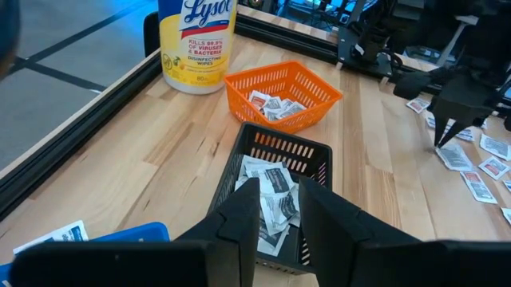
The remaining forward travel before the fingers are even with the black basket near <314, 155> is 0.204 m.
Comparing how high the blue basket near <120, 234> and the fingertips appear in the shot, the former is lower.
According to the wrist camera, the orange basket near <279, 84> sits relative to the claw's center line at 0.002 m up.
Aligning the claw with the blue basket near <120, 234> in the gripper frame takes 0.114 m left and 0.075 m down.
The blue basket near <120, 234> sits 0.150 m from the gripper's fingertips.
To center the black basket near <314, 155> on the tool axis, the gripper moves 0.061 m right and 0.067 m down.
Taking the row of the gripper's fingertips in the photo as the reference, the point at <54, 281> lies below it.
